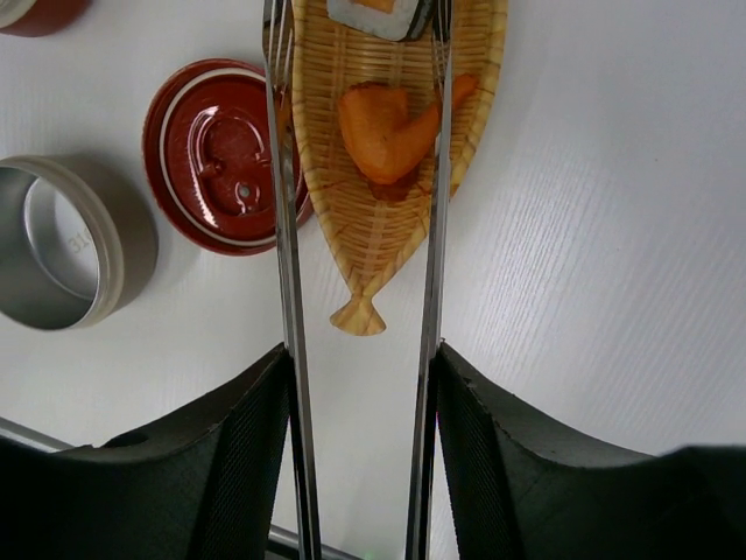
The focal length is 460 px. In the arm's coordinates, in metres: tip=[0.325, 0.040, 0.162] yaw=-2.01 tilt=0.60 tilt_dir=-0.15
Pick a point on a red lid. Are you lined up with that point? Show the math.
Red lid: pixel (205, 139)
Spot straight below the gripper: (401, 264)
Gap right in the image ≈ -0.130 m
Gap up in the image ≈ 0.065 m
Image right, in the arm's axes = (cos(yaw), sin(yaw)) = (cos(-2.01), sin(-2.01)) = (-0.425, -0.905)
Image up, in the arm's axes = (-sin(yaw), cos(yaw)) = (0.905, -0.425)
Move = gap right × image right + gap up × image up = -0.130 × (-0.425, -0.905) + 0.065 × (0.905, -0.425) = (0.114, 0.090) m
Target = tip + move = (0.325, 0.040) + (0.114, 0.090) = (0.439, 0.130) m
Distance to move = √(0.114² + 0.090²) = 0.145 m
Lined up (within 0.02 m)? 0.145 ≥ 0.02, so no
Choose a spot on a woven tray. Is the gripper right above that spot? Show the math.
Woven tray: pixel (374, 236)
Spot straight below the gripper: (401, 264)
Gap right in the image ≈ -0.018 m
Gap up in the image ≈ 0.012 m
Image right, in the arm's axes = (cos(yaw), sin(yaw)) = (cos(-2.01), sin(-2.01)) = (-0.425, -0.905)
Image up, in the arm's axes = (-sin(yaw), cos(yaw)) = (0.905, -0.425)
Move = gap right × image right + gap up × image up = -0.018 × (-0.425, -0.905) + 0.012 × (0.905, -0.425) = (0.019, 0.011) m
Target = tip + move = (0.325, 0.040) + (0.019, 0.011) = (0.344, 0.051) m
Distance to move = √(0.019² + 0.011²) = 0.022 m
Lined up (within 0.02 m)? 0.022 ≥ 0.02, so no
